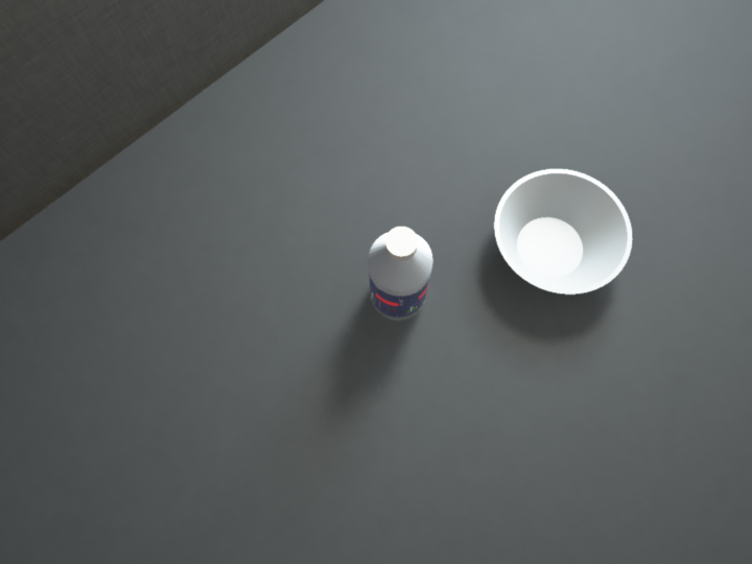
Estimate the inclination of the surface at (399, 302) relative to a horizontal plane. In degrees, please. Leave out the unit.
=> 90
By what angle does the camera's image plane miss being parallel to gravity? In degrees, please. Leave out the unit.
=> 71
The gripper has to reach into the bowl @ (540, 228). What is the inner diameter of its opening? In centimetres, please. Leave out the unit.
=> 14.6
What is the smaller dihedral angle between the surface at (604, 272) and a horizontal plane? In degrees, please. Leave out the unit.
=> 58
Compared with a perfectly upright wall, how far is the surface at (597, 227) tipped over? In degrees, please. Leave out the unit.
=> 31
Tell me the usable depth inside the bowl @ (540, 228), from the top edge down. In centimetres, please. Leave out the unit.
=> 5.4
